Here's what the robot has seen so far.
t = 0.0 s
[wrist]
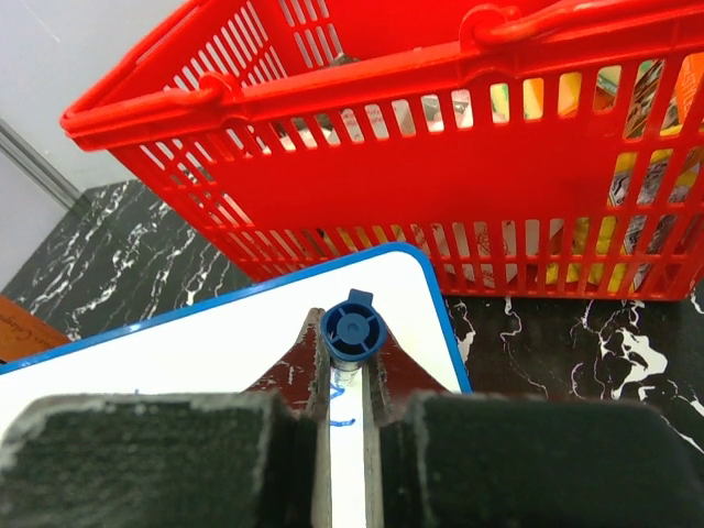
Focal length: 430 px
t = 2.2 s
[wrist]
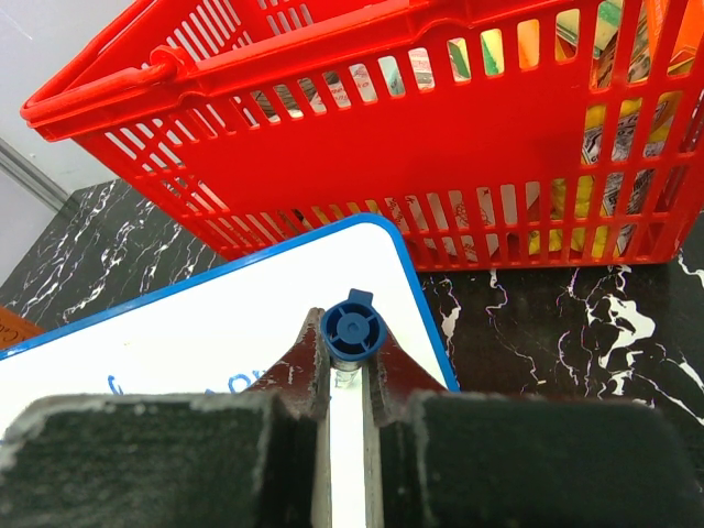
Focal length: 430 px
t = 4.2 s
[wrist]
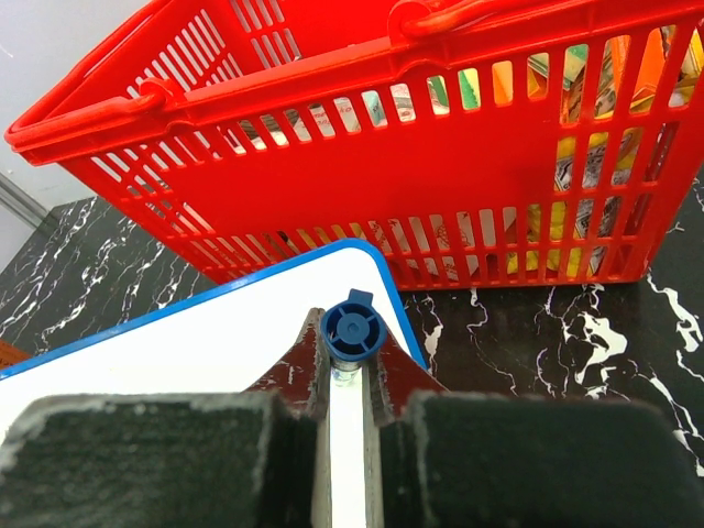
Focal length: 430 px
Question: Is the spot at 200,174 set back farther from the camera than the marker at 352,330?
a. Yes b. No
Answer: a

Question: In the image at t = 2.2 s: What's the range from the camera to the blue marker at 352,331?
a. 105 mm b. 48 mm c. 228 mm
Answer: a

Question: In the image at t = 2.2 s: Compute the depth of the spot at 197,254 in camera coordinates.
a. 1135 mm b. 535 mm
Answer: b

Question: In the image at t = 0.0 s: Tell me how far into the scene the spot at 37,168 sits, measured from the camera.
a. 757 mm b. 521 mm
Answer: a

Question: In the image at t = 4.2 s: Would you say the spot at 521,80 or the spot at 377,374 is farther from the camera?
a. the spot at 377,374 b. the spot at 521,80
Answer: b

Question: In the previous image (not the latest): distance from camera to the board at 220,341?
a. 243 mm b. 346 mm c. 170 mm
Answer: a

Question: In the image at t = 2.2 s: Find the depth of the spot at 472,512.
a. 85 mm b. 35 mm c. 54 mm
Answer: b

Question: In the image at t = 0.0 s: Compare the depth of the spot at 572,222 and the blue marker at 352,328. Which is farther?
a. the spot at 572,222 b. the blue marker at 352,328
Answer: a

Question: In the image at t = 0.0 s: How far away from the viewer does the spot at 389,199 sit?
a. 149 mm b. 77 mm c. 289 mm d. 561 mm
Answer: c

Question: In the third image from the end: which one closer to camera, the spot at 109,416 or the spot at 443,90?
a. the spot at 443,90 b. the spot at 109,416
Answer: b

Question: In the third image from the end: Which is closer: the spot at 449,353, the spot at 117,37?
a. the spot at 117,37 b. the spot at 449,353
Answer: b

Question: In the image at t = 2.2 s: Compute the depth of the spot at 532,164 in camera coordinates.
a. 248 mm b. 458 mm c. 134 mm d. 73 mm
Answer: a

